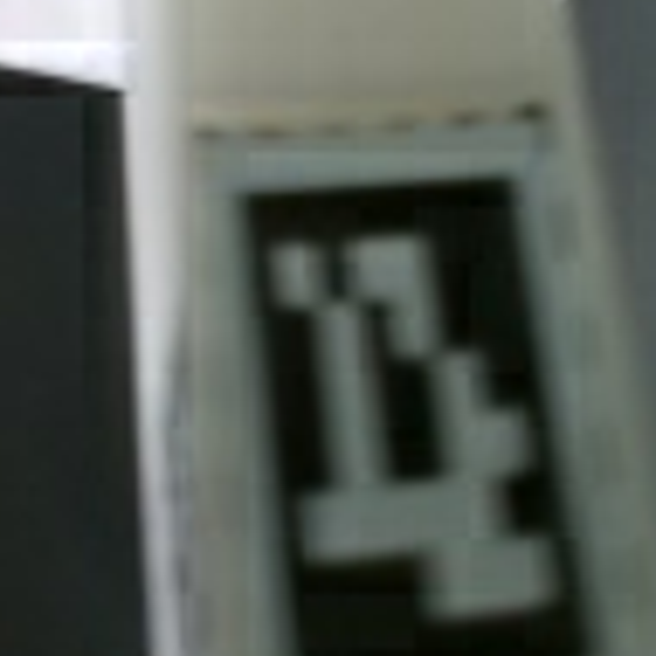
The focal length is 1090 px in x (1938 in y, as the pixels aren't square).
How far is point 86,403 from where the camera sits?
0.802 ft

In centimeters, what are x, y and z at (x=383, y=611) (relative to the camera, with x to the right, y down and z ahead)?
(0.3, 1.0, 7.0)

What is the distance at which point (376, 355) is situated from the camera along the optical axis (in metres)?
0.074

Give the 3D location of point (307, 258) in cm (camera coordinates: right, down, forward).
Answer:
(-0.1, -0.3, 7.5)

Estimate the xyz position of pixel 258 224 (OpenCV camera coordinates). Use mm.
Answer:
(-5, -4, 76)

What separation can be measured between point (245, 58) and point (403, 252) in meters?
0.014

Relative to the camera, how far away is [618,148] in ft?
0.690

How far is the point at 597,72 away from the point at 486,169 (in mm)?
128

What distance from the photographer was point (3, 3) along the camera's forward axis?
0.148 meters

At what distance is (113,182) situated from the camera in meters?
0.210

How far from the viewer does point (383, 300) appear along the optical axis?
75 millimetres

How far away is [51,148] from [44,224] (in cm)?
1.3

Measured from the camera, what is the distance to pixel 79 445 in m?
0.253

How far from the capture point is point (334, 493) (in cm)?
7.1

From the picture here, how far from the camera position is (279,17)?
81 mm
